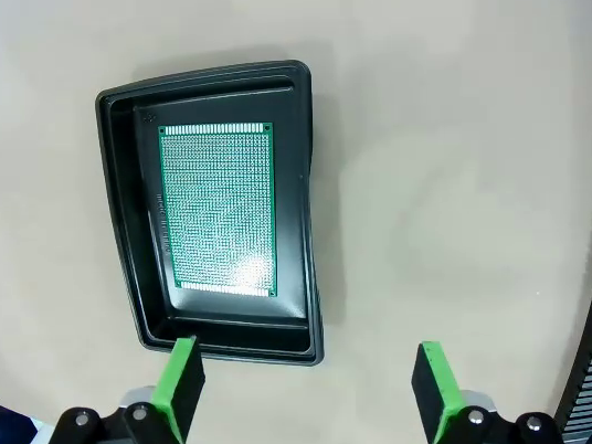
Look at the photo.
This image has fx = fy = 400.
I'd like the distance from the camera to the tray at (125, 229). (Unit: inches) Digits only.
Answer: 9.9
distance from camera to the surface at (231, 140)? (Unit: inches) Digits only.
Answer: 9.7
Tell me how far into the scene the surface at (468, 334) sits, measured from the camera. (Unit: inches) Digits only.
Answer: 10.0
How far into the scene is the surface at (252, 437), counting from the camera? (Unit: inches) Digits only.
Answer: 13.0
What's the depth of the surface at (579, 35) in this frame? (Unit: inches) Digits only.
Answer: 7.1
